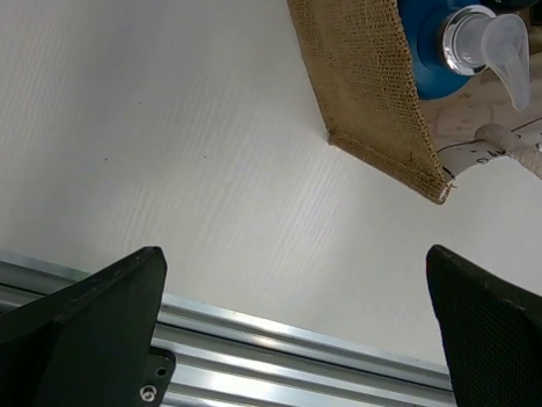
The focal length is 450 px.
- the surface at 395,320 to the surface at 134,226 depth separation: 8.1 cm.
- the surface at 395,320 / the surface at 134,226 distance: 25.6 cm.
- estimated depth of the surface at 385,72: 20.7 cm.
